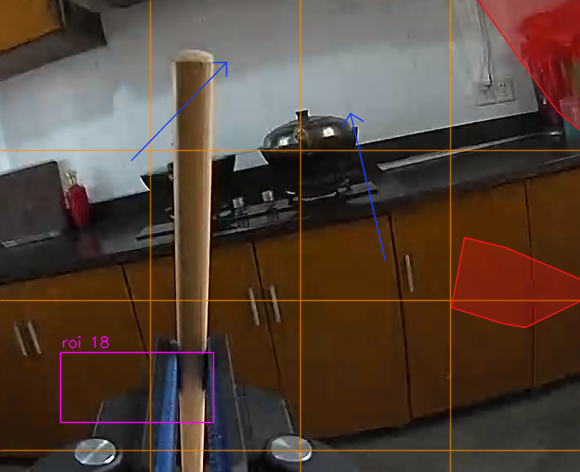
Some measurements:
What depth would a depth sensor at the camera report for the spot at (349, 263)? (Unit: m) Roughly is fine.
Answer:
The depth is 1.4 meters.
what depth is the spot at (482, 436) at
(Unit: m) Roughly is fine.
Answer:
Close to 1.4 meters.
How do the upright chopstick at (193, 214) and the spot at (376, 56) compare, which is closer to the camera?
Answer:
The closer one is the upright chopstick at (193, 214).
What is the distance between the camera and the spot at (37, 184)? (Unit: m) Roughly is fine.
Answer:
That's 1.8 meters.
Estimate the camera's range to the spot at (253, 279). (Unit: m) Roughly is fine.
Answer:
Its depth is about 1.4 meters.
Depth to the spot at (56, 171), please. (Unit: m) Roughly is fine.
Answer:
1.8 meters or so.
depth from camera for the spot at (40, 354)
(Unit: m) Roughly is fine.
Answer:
Its depth is about 1.4 meters.
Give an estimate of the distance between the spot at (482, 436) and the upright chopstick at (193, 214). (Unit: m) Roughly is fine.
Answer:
Looks like 1.6 meters.
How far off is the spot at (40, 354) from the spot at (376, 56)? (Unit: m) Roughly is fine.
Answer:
Around 1.6 meters, point to point.
